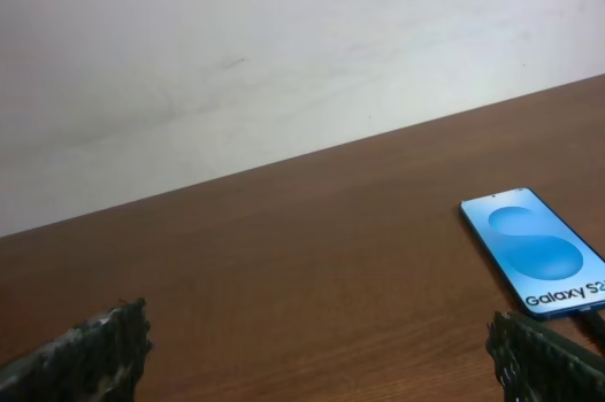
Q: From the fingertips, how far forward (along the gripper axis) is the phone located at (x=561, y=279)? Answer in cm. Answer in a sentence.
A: Projected onto the approach axis, the distance from the fingertips to the phone located at (x=561, y=279) comes to 15.6 centimeters.
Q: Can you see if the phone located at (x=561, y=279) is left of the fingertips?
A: nope
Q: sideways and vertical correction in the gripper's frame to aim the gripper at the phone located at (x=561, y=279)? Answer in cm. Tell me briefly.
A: Move the gripper 18.1 centimeters right and 11.0 centimeters down.
